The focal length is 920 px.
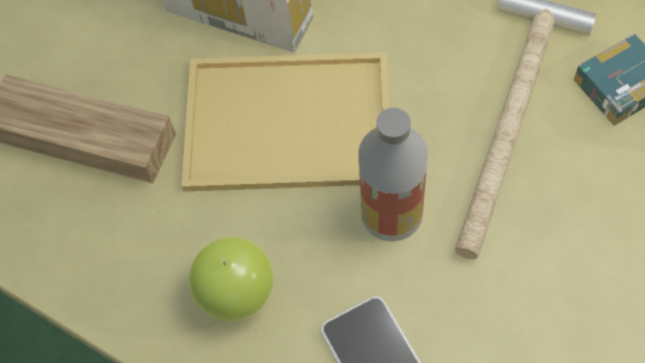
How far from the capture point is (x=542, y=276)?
0.916 m

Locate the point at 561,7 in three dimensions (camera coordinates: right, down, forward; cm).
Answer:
(27.4, -20.0, 103.7)

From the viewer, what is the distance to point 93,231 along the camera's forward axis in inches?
38.23

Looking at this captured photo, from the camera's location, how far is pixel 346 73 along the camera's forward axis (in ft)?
3.411

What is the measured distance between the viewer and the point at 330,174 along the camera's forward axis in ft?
3.183

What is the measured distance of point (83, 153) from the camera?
97.9cm

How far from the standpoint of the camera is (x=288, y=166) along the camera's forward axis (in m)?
0.989

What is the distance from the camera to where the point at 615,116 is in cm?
97.7

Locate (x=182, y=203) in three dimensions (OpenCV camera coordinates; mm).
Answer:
(-147, 23, 979)

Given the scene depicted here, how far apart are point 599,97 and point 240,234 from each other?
0.415 metres

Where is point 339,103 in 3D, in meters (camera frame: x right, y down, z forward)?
(0.019, -0.087, 1.022)

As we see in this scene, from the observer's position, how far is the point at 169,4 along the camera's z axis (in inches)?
42.53

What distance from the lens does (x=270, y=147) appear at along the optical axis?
1.001 meters
